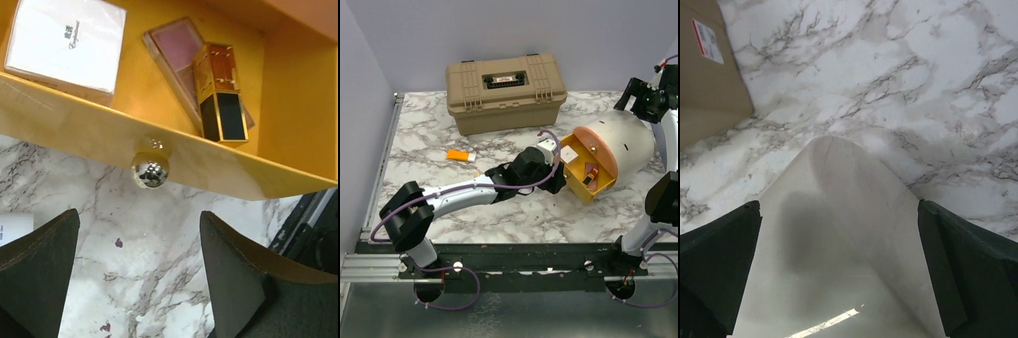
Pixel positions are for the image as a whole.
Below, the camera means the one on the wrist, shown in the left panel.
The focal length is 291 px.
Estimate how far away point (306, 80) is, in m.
0.211
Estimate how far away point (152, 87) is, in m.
0.219
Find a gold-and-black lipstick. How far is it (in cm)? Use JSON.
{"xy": [220, 92], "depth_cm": 20.1}
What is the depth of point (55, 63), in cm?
14.6
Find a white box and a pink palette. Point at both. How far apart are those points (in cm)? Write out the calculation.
White box: pixel (64, 44), depth ~ 15.0 cm
Pink palette: pixel (172, 44), depth ~ 22.3 cm
Gap in the image plane ~ 7.0 cm
Depth gap = 22.3 - 15.0 = 7.3 cm
Straight-line distance = sqrt(gap in the image plane**2 + depth gap**2) = sqrt(7.0**2 + 7.3**2) = 10.1 cm
